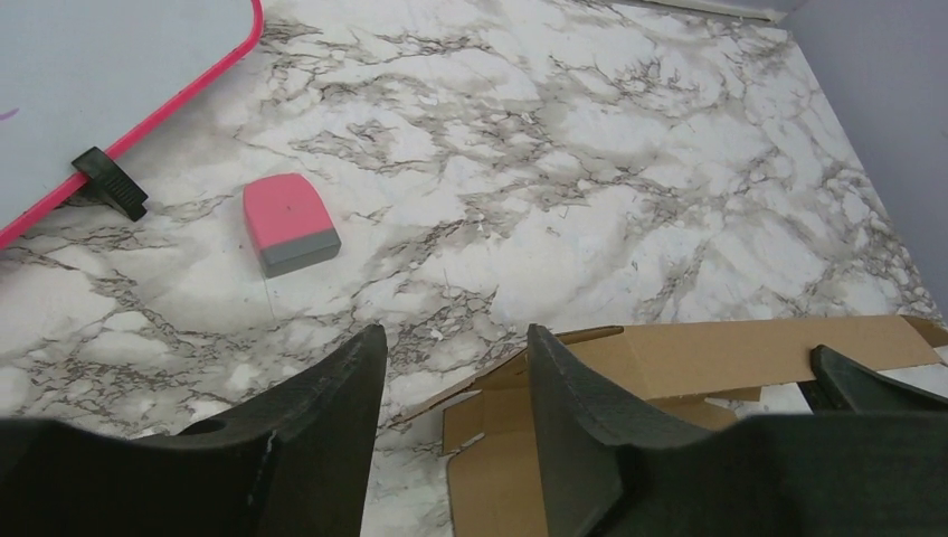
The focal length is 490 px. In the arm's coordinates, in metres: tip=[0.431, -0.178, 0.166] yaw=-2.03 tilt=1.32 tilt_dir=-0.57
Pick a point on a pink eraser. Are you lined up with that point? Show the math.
Pink eraser: pixel (294, 235)
Where the gripper would land if lowered vertically: (358, 406)
Gap right in the image ≈ -0.049 m
Gap up in the image ≈ 0.085 m
Image right, in the arm's axes = (cos(yaw), sin(yaw)) = (cos(-2.03), sin(-2.03)) = (-0.443, -0.896)
Image up, in the arm's axes = (-sin(yaw), cos(yaw)) = (0.896, -0.443)
Move = gap right · image right + gap up · image up = -0.049 · (-0.443, -0.896) + 0.085 · (0.896, -0.443) = (0.098, 0.006) m
Target = tip + move = (0.431, -0.178) + (0.098, 0.006) = (0.529, -0.172) m
Distance to move = √(0.098² + 0.006²) = 0.098 m
Lined up (within 0.02 m)? 0.098 ≥ 0.02, so no
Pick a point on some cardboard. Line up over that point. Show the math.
Cardboard: pixel (680, 364)
Where the gripper would land if lowered vertically: (358, 406)
Gap right in the image ≈ 0.089 m
Gap up in the image ≈ 0.000 m
Image right, in the arm's axes = (cos(yaw), sin(yaw)) = (cos(-2.03), sin(-2.03)) = (-0.443, -0.896)
Image up, in the arm's axes = (-sin(yaw), cos(yaw)) = (0.896, -0.443)
Move = gap right · image right + gap up · image up = 0.089 · (-0.443, -0.896) + 0.000 · (0.896, -0.443) = (-0.039, -0.080) m
Target = tip + move = (0.431, -0.178) + (-0.039, -0.080) = (0.392, -0.258) m
Distance to move = √((-0.039)² + (-0.080)²) = 0.089 m
Lined up before moving (within 0.02 m)? 0.089 ≥ 0.02, so no
